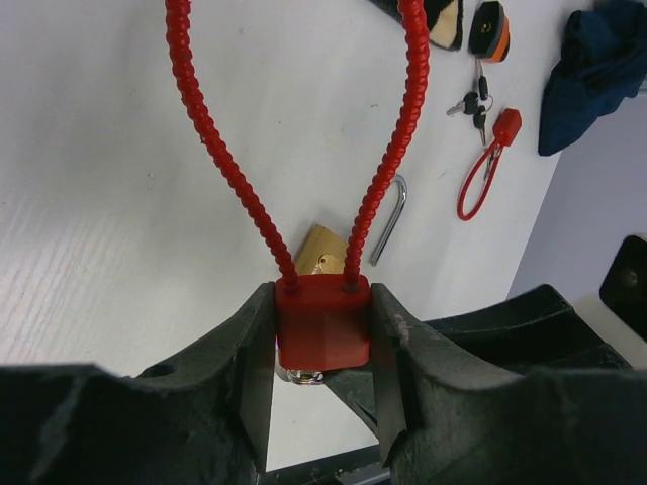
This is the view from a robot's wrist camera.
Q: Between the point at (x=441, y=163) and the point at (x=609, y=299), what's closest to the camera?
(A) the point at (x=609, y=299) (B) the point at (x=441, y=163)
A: (A)
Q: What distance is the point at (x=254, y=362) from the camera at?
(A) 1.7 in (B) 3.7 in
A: (B)
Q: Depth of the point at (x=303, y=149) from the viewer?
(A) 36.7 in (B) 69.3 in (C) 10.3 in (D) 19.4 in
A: (C)
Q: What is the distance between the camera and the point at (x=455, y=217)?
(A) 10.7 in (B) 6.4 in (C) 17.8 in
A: (C)
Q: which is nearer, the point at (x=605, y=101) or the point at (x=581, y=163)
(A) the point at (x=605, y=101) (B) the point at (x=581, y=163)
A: (A)
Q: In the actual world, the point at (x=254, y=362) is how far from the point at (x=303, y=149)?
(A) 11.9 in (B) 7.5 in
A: (B)
